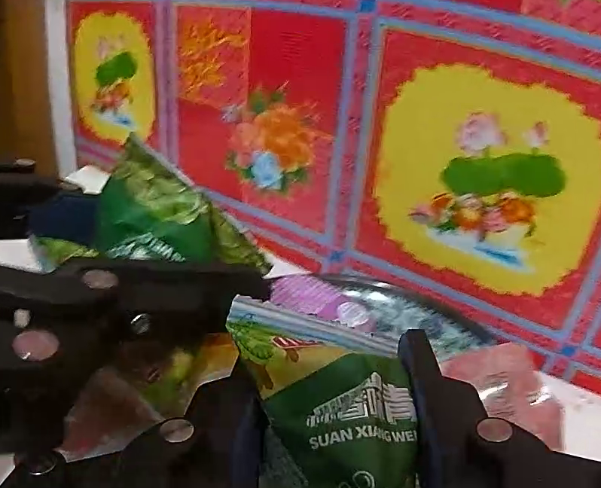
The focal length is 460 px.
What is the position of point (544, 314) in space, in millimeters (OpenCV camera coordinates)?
(128, 39, 218)

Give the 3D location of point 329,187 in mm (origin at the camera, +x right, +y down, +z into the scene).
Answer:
(17, -33, 263)

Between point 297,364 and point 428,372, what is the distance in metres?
0.03

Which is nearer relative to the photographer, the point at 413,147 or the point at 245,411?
the point at 245,411

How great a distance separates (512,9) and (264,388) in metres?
0.18

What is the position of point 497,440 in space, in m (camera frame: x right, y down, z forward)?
(0.034, 0.036, 0.072)

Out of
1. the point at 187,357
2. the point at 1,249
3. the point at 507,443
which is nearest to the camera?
the point at 507,443

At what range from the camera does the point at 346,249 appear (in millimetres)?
276

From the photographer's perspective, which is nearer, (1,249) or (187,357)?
(187,357)

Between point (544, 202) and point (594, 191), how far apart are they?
26mm

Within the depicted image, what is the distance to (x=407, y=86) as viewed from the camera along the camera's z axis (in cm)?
21.0

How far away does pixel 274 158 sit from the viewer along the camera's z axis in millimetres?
277

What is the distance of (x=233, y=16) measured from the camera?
0.25 meters

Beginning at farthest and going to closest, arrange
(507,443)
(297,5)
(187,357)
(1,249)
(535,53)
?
1. (1,249)
2. (297,5)
3. (535,53)
4. (187,357)
5. (507,443)

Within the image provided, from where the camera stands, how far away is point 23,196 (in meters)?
0.12

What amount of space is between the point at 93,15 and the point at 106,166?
0.448ft

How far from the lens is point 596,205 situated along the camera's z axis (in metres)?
0.18

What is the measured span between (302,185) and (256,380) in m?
0.19

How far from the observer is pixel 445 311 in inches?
8.89

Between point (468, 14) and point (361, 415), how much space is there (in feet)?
0.57

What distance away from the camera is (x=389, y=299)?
9.24 inches

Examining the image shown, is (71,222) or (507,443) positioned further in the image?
(71,222)

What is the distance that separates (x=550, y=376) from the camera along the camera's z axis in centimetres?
21.6
